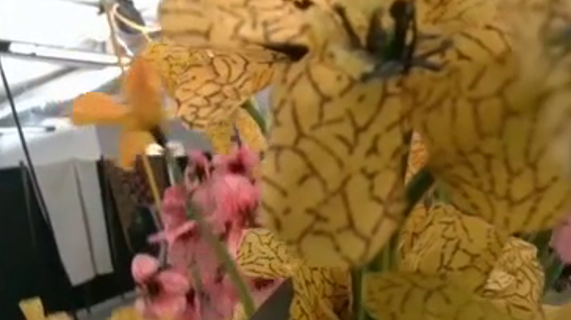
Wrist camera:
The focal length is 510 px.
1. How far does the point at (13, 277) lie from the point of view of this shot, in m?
~3.569 metres
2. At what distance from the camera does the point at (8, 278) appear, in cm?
~354.9 centimetres
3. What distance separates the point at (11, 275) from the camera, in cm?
~357.1 centimetres
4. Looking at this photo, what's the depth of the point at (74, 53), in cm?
~420.7 centimetres
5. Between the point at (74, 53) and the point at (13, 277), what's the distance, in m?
~1.828 metres
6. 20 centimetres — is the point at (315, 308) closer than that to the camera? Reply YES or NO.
YES
